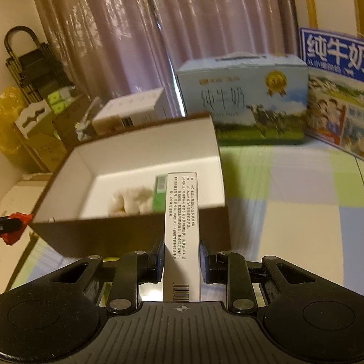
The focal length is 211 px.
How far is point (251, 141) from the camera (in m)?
0.47
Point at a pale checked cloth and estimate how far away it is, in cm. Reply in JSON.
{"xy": [307, 209], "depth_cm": 32.6}
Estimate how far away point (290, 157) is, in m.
0.43
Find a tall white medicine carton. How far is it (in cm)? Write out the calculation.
Pixel: (182, 223)
Edges: (164, 237), (199, 237)
Size in the image = 199 - 164 = 35 px
Actual size: about 2.3 cm
Distance = focal length * actual size / size in the image = 211 * 2.3 / 35 = 13.9 cm
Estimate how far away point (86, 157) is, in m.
0.49
